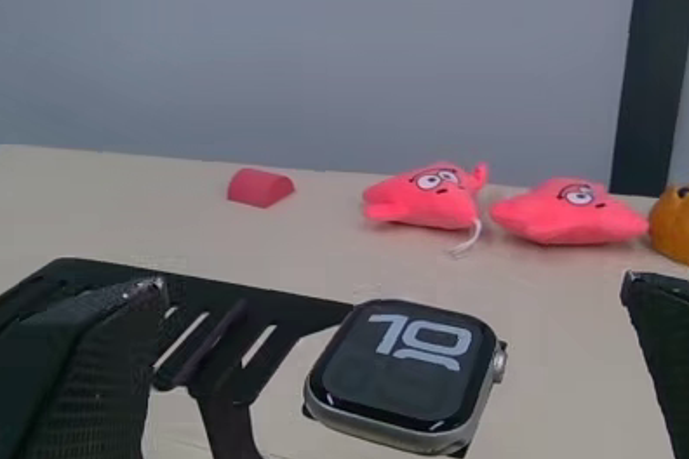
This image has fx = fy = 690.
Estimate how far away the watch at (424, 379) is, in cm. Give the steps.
Physical span ≈ 3.5 cm
Edge pixels: (325, 350), (488, 399)
Apparent span = sqrt((488 - 325)^2 + (399 - 350)^2) = 170 px
Depth = focal length * physical span / apparent span = 690 * 3.5 / 170 = 14.2 cm
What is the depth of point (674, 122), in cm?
71.7
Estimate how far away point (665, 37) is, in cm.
68.6
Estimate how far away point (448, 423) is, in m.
0.13
